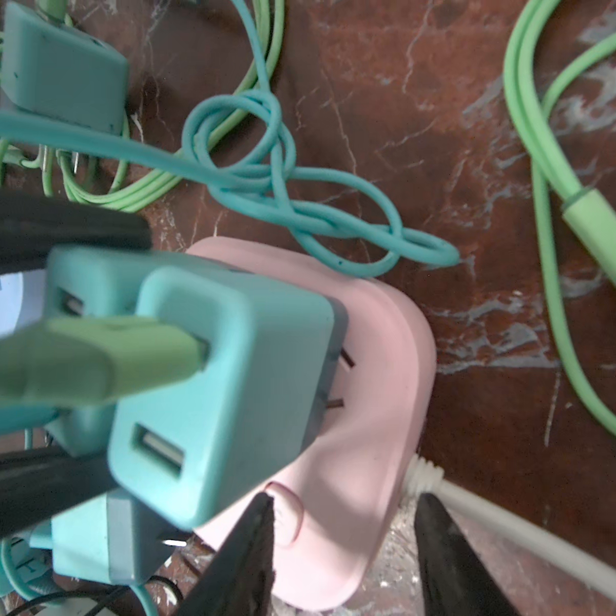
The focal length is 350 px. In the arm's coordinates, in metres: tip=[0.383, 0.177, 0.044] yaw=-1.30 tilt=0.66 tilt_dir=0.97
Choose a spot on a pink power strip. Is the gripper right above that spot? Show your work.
Pink power strip: at (337, 491)
Where the gripper would land: (336, 507)
Error right in the image ~ 0.000 m
Error up in the image ~ 0.004 m
Image right, in the arm's axes = (cos(yaw), sin(yaw)) = (cos(-1.30), sin(-1.30)) = (0.267, -0.964)
Image up, in the arm's axes = (-sin(yaw), cos(yaw)) = (0.964, 0.267)
Move = error right * image right + error up * image up = 0.000 * (0.267, -0.964) + 0.004 * (0.964, 0.267) = (0.004, 0.001) m
Target = tip + move = (0.383, 0.177) + (0.004, 0.001) = (0.387, 0.178) m
Length of the move = sqrt(0.004**2 + 0.001**2) = 0.004 m
Lined up (within 0.02 m)? 0.004 < 0.02, so yes
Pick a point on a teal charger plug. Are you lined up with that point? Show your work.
Teal charger plug: at (63, 73)
Where the gripper would land: (336, 507)
Error right in the image ~ -0.126 m
Error up in the image ~ 0.147 m
Image right, in the arm's axes = (cos(yaw), sin(yaw)) = (cos(-1.30), sin(-1.30)) = (0.267, -0.964)
Image up, in the arm's axes = (-sin(yaw), cos(yaw)) = (0.964, 0.267)
Move = error right * image right + error up * image up = -0.126 * (0.267, -0.964) + 0.147 * (0.964, 0.267) = (0.108, 0.161) m
Target = tip + move = (0.383, 0.177) + (0.108, 0.161) = (0.491, 0.338) m
Length of the move = sqrt(0.108**2 + 0.161**2) = 0.194 m
Lined up (within 0.02 m)? 0.194 >= 0.02, so no
